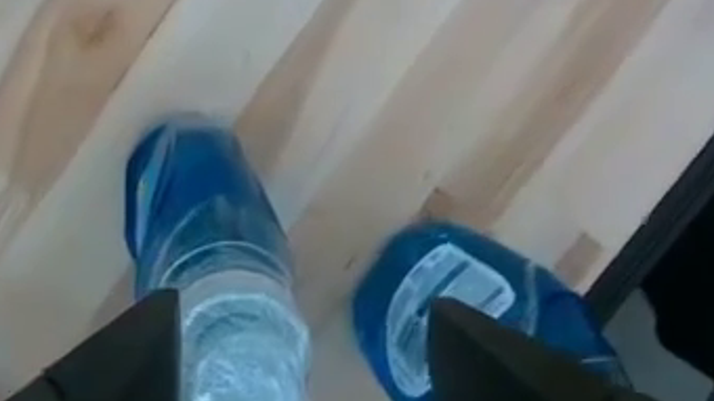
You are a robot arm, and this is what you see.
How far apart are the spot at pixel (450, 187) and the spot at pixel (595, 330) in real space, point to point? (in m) About 0.118m
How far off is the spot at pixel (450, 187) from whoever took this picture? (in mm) About 328mm
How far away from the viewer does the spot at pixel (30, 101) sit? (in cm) About 25.3cm
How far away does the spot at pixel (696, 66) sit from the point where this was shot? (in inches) About 14.1in
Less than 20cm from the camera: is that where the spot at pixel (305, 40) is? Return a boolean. False
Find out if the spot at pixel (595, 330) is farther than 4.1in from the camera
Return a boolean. True
